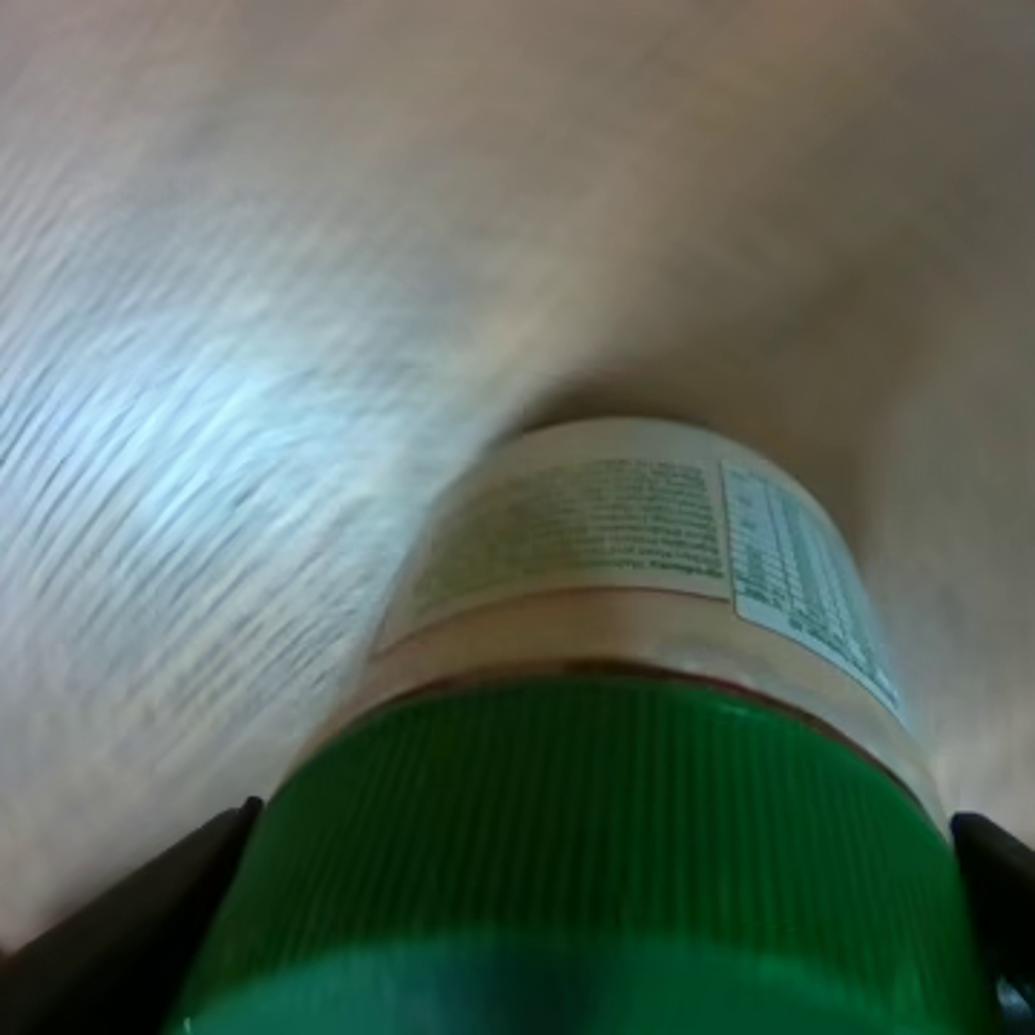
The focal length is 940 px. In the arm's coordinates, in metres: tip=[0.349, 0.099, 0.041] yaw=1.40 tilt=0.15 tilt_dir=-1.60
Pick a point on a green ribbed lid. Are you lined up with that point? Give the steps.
Green ribbed lid: at (573, 852)
Going straight down, the gripper lands at: (657, 596)
Gap right in the image ≈ 0.002 m
Gap up in the image ≈ 0.029 m (as if seen from straight overhead; perspective puts the point's pixel below the landing spot)
Image right, in the arm's axes = (cos(yaw), sin(yaw)) = (cos(1.40), sin(1.40)) = (0.170, 0.985)
Image up, in the arm's axes = (-sin(yaw), cos(yaw)) = (-0.985, 0.170)
Move = gap right × image right + gap up × image up = 0.002 × (0.170, 0.985) + 0.029 × (-0.985, 0.170) = (-0.028, 0.007) m
Target = tip + move = (0.349, 0.099) + (-0.028, 0.007) = (0.321, 0.106) m
Length of the move = √((-0.028)² + 0.007²) = 0.029 m
Lined up (within 0.02 m)? 0.029 ≥ 0.02, so no
